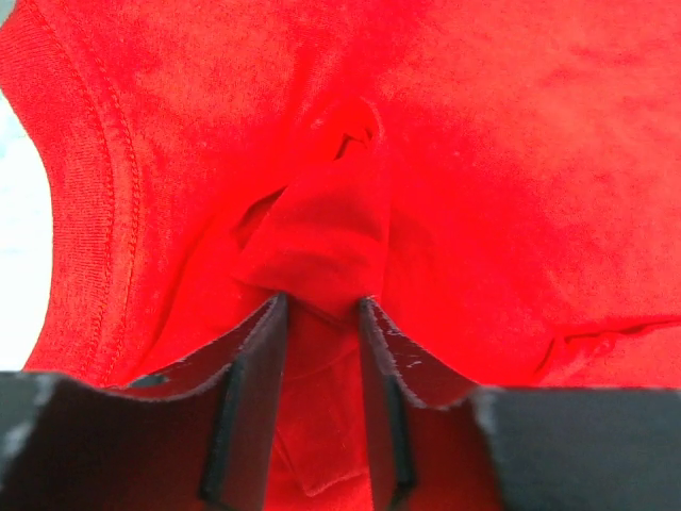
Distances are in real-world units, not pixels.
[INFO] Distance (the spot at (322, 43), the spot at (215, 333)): 10.7 cm
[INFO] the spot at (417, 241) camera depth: 16.2 cm
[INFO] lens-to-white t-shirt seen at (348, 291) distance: no white t-shirt in this image
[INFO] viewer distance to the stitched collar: 13.4 cm
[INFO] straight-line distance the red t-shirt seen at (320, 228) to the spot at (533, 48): 11.6 cm
